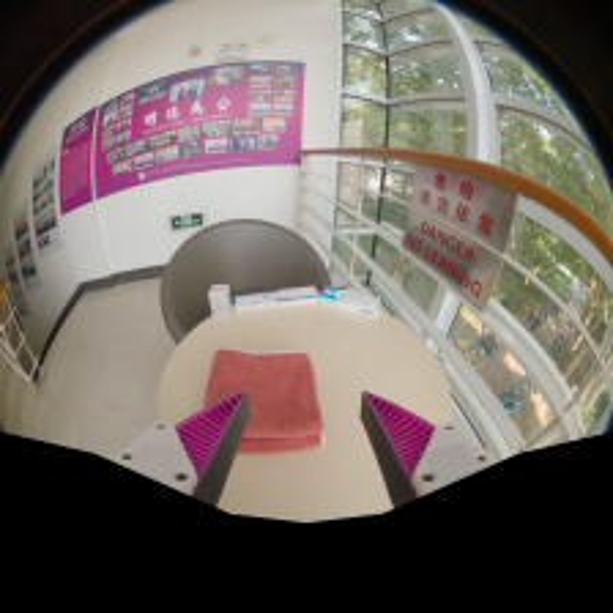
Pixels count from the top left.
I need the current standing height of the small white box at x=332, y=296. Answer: roughly 1.1 inches
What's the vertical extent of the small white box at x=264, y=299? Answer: roughly 0.9 inches
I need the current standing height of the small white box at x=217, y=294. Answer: roughly 2.9 inches
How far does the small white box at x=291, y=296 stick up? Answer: roughly 0.9 inches
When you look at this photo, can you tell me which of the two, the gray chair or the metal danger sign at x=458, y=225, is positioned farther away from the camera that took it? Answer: the gray chair
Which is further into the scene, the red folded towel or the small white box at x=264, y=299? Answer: the small white box
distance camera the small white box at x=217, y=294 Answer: roughly 21.4 inches
